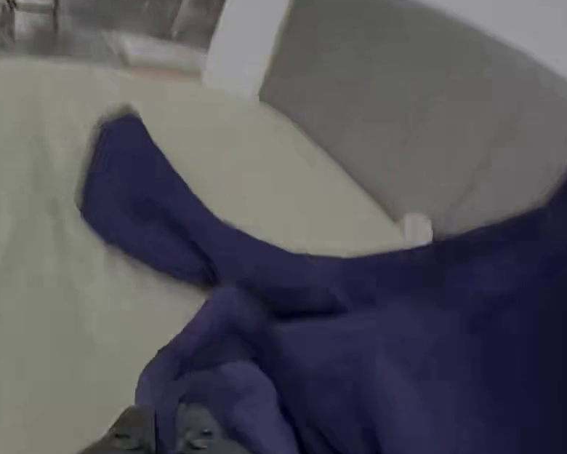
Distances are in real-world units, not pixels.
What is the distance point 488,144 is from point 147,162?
0.531 meters

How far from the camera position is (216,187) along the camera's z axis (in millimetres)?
598

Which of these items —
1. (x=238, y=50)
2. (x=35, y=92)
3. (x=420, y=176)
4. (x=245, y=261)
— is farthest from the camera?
(x=238, y=50)

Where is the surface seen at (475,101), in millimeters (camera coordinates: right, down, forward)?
(332, -205, 645)

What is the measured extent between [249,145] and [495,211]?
45.9 centimetres

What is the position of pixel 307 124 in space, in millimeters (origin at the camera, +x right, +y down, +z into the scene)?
(61, -238, 957)

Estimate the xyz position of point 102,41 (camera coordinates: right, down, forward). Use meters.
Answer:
(-1.389, -1.547, 2.936)

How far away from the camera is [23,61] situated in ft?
2.341

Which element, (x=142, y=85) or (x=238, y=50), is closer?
(x=142, y=85)

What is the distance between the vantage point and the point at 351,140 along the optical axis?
0.859 meters

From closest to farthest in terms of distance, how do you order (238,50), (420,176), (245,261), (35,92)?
1. (245,261)
2. (35,92)
3. (420,176)
4. (238,50)

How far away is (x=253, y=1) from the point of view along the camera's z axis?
1.243 metres

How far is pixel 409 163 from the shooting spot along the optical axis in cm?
75.3

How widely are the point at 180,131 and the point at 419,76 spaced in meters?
0.451

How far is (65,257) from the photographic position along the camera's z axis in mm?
357

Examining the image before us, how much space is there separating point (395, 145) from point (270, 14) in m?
0.672

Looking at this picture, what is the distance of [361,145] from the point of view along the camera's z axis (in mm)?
839

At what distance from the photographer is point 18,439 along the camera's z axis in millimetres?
210

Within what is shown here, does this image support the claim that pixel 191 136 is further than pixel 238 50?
No

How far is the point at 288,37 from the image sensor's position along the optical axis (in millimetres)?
986

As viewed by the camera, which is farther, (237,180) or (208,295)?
(237,180)

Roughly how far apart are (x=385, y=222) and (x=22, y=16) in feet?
9.044

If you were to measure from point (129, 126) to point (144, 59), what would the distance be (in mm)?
2712
